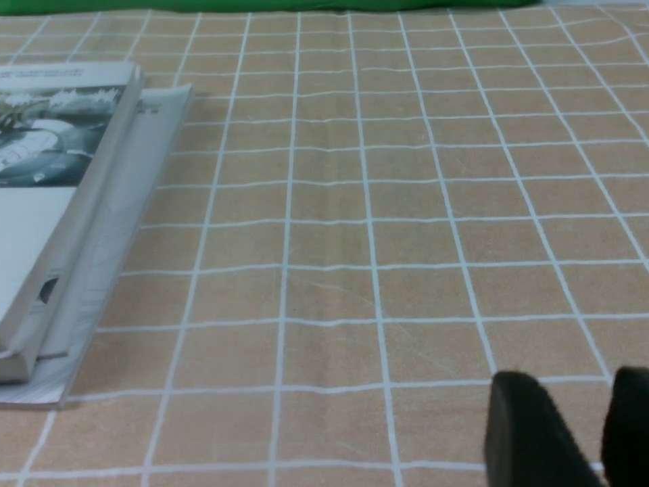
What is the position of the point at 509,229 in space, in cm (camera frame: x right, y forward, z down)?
(11.3, 37.2, -0.9)

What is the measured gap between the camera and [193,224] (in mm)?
385

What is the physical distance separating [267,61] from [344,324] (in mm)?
335

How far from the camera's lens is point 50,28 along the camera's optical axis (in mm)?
641

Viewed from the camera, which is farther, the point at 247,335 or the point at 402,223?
the point at 402,223

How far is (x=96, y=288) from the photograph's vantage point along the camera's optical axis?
0.34 metres

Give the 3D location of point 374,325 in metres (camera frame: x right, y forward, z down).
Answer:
(0.026, 0.314, 0.042)

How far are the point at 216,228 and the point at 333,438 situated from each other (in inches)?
6.53

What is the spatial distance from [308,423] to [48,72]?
1.139 feet

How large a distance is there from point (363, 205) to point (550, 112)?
19.4 centimetres

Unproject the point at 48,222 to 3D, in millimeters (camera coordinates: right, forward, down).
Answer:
(-138, 315, -10)

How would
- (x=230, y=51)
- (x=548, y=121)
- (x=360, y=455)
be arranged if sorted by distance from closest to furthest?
(x=360, y=455)
(x=548, y=121)
(x=230, y=51)

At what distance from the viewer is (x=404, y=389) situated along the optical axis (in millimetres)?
281

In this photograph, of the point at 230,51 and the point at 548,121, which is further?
the point at 230,51

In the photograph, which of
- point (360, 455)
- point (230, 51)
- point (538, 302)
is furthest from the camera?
point (230, 51)

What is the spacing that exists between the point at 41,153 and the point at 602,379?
331mm

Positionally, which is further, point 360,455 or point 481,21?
point 481,21

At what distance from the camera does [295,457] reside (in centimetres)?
25.6

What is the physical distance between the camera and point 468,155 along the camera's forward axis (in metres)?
0.44

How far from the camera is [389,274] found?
34.4 centimetres

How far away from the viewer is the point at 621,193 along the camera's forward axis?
0.40 m

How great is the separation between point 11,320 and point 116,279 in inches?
3.11

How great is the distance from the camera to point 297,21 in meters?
0.64
